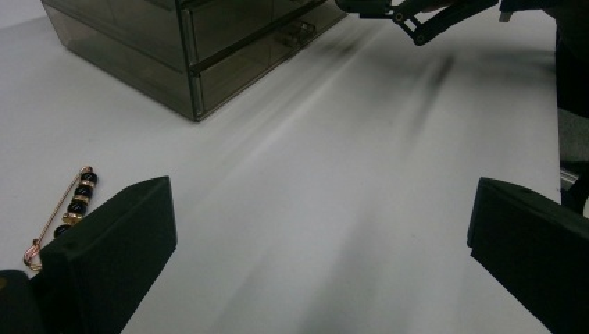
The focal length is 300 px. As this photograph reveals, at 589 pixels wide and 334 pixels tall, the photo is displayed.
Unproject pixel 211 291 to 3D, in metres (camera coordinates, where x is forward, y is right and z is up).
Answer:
(0.130, -0.036, -0.054)

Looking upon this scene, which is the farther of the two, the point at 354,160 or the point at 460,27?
the point at 460,27

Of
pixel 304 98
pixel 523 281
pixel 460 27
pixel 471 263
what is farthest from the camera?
pixel 460 27

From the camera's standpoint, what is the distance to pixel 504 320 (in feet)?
0.45

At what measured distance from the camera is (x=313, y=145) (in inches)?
7.66

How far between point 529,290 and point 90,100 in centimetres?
23.5

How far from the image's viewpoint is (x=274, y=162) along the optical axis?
18.1 centimetres

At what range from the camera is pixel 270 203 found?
162mm

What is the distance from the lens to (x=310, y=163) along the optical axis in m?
0.18

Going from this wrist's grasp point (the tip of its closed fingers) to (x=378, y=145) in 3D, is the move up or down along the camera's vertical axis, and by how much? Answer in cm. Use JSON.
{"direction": "up", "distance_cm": 2.2}

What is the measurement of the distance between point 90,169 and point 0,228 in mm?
43

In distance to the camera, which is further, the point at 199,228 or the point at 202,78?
the point at 202,78

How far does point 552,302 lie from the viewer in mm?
59

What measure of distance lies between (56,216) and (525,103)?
34.6 cm

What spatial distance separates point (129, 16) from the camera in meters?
0.16

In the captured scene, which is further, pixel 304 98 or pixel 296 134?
pixel 304 98

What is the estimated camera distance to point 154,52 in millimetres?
168

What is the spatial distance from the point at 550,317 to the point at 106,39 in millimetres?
239

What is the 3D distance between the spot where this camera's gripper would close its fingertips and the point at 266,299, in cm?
5.7

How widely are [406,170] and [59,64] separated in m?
0.25

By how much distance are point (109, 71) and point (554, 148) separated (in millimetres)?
332

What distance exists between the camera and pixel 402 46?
29.8 centimetres

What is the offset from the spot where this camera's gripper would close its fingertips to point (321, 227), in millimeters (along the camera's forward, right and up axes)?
(44, 4, -24)

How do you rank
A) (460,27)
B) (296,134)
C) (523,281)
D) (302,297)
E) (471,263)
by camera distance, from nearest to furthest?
(523,281) → (302,297) → (471,263) → (296,134) → (460,27)

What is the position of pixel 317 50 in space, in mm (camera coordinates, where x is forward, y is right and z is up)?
(271, 21, 105)

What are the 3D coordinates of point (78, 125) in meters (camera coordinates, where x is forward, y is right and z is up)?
(0.180, -0.130, 0.025)

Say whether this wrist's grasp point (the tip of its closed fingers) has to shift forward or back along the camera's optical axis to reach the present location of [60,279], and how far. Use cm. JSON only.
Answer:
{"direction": "back", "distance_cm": 6.1}
